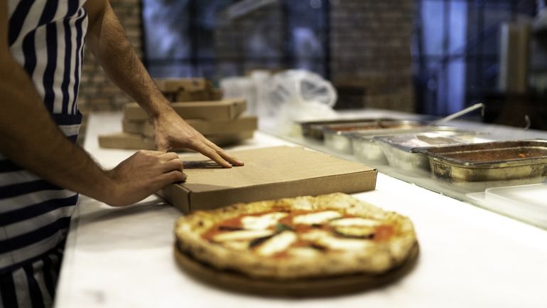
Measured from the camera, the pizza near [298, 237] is 1.030m away.
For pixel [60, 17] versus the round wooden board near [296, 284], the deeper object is pixel [60, 17].
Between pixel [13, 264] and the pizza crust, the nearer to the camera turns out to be the pizza crust.
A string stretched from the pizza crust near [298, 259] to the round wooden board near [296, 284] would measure 0.028m.
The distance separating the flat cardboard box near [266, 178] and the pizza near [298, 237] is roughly 0.242m.
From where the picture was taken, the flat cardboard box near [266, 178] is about 1.257m away.
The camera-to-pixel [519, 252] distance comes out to 1.061m.
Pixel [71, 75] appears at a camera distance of 1.285m.
